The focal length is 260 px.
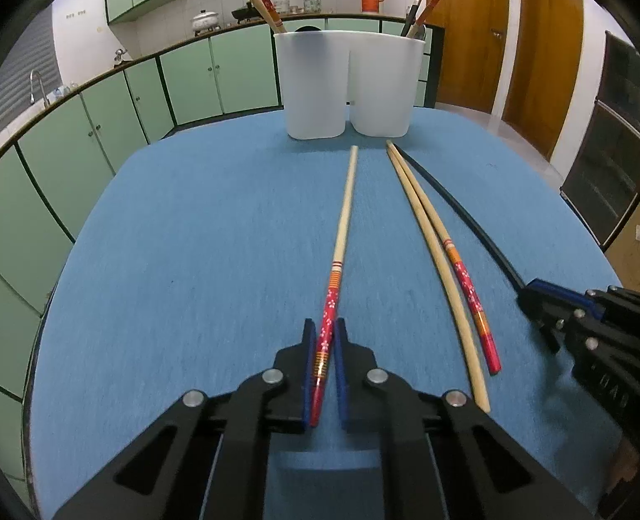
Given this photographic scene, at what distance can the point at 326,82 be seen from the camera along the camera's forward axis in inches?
8.12

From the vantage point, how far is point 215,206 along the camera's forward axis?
0.194 meters

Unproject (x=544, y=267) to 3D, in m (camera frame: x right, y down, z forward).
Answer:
(0.175, 0.004, 0.142)

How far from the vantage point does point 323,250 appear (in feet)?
0.520

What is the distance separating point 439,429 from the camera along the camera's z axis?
0.191 feet

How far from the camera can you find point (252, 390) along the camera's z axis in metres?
0.070

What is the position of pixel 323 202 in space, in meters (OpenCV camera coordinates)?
(0.003, -0.043, 0.188)

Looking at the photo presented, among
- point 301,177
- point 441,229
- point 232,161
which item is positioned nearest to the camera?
point 441,229

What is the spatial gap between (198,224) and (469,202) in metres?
0.222

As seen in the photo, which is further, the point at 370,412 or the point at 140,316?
the point at 140,316

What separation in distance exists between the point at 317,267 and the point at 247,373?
7.2 cm

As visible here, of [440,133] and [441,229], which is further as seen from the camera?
[440,133]

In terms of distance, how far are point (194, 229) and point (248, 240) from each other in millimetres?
50

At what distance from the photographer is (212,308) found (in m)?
0.136

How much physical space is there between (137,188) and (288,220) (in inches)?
8.08

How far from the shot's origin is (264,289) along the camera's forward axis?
143 millimetres

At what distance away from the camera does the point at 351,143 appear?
0.251 meters

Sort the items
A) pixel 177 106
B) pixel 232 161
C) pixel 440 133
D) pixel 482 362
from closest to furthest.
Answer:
1. pixel 482 362
2. pixel 232 161
3. pixel 440 133
4. pixel 177 106

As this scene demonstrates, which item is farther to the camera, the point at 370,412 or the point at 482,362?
the point at 482,362

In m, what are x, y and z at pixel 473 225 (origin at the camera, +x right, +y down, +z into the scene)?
(0.114, -0.026, 0.166)

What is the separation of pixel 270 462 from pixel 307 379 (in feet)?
0.173

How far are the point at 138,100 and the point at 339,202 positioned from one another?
77.63 inches

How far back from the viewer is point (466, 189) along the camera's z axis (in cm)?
19.9
